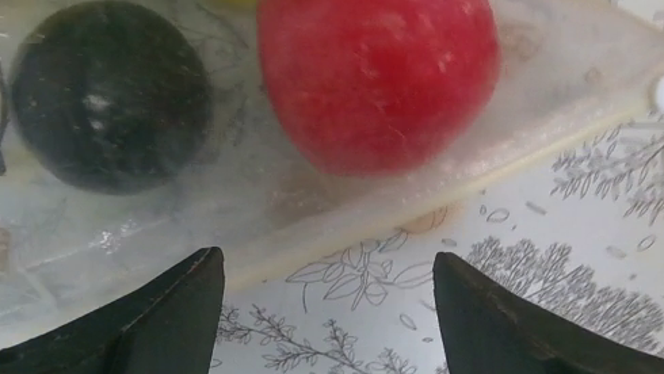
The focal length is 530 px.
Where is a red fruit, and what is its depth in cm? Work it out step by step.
Location: (380, 46)
Endpoints: (261, 66), (495, 27)
Size in pixels = sqrt((495 - 261)**2 + (66 - 27)**2) = 237 px
Physical size ~ 6.4 cm
Distance from the camera = focal length * physical size / size in pixels = 530 * 6.4 / 237 = 14.3 cm
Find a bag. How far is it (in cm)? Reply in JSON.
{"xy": [268, 90], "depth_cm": 15.1}
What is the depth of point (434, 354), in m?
0.22
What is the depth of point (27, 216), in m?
0.23
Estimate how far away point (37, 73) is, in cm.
15.8
